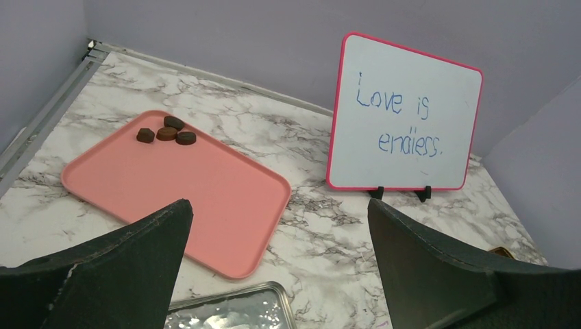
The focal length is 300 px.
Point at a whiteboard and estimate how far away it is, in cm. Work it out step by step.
Location: (408, 95)
Opposite edges: (393, 189), (414, 50)
Apparent size = sqrt((414 - 393)^2 + (189 - 50)^2) = 141 px
Physical size: about 29.6 cm
Depth = focal length * physical size / apparent size = 300 * 29.6 / 141 = 63.0 cm
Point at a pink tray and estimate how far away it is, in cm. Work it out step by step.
Location: (129, 176)
Opposite edges: (100, 142), (271, 235)
Apparent size = sqrt((271 - 100)^2 + (235 - 142)^2) = 195 px
Physical size: about 31.0 cm
Depth = focal length * physical size / apparent size = 300 * 31.0 / 195 = 47.7 cm
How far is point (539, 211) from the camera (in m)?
0.817
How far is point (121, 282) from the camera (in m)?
0.087
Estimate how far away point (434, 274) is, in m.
0.082
